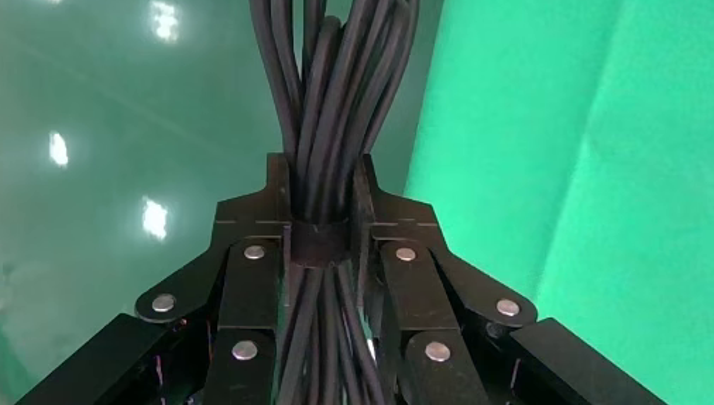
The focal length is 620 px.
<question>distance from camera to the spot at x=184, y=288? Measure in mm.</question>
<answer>Roughly 112 millimeters.</answer>
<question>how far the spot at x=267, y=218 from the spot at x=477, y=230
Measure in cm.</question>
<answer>Best guess: 34.5 centimeters.</answer>
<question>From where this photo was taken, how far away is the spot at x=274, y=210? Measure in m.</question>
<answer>Close to 0.142 meters.</answer>
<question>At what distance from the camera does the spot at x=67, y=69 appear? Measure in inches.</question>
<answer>Roughly 29.1 inches.</answer>
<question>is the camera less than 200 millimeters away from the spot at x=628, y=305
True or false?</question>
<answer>false</answer>
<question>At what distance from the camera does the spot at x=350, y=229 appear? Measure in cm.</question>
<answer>Estimated at 16.1 centimeters.</answer>
